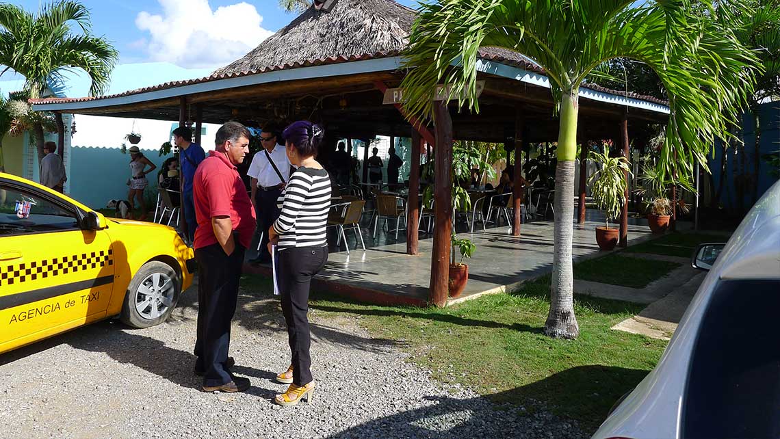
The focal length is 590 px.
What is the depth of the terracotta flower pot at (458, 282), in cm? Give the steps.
Edge pixels: (458, 262), (457, 297)
Actual size ≈ 37.0 cm
Size in pixels = √((458 - 457)² + (297 - 262)²) = 35 px
Depth = focal length · actual size / size in pixels = 590 · 37.0 / 35 = 623.7 cm
